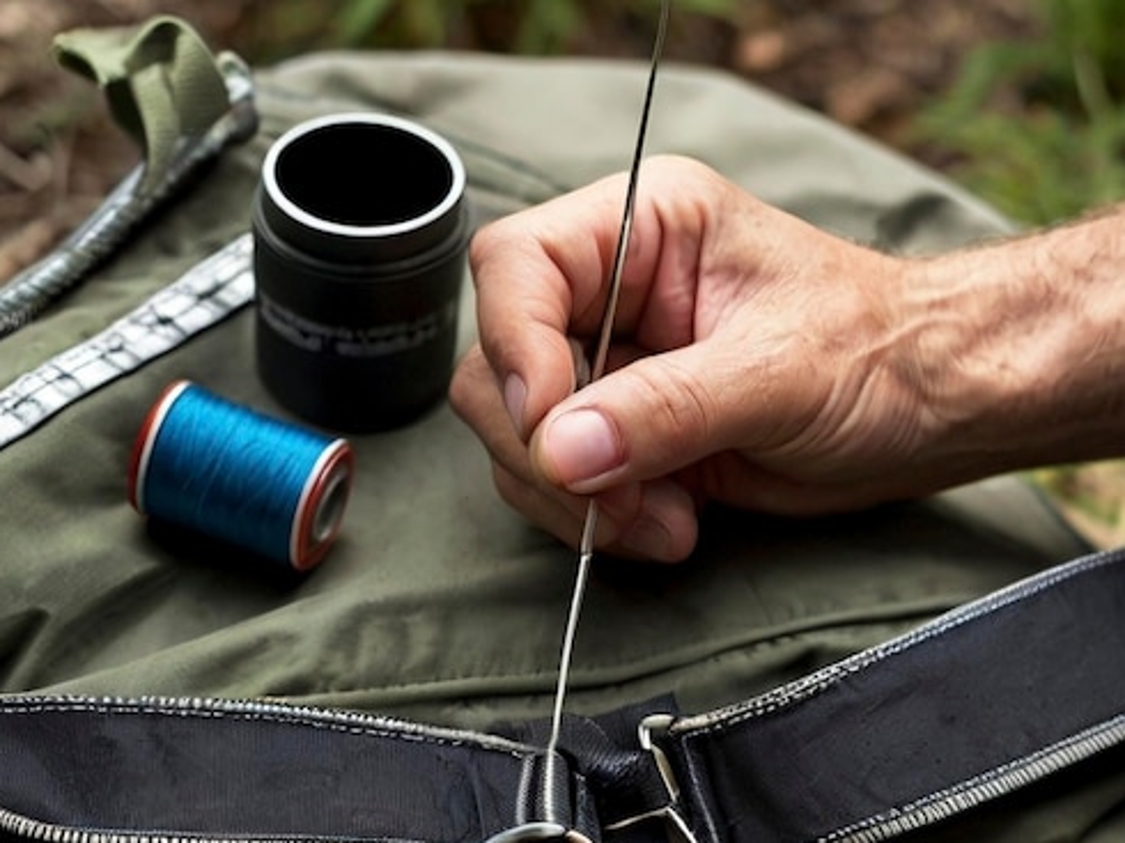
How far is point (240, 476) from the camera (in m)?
0.90
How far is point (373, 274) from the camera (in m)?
0.93
